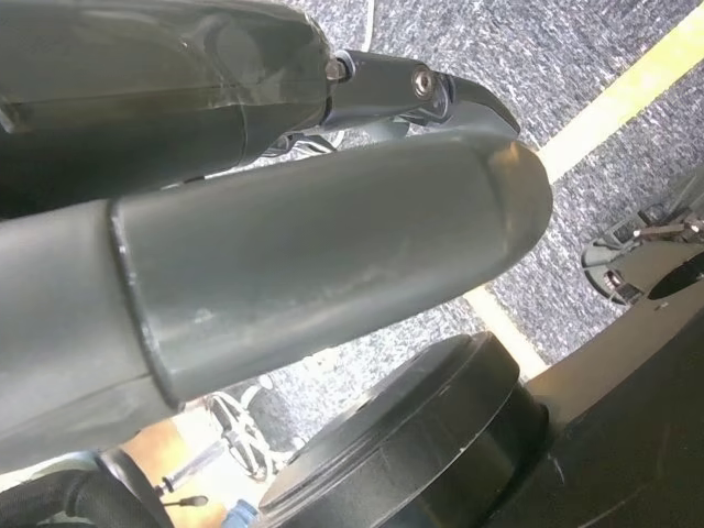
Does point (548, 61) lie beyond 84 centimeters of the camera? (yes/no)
no
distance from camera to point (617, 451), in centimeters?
Roughly 14.3 centimeters.
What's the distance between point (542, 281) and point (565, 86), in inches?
About 10.6 inches, straight-line.
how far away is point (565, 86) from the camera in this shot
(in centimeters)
Its depth is about 56.6 centimeters.
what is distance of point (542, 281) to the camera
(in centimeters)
I'd say 68.1 centimeters.
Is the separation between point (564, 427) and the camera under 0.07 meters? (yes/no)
no
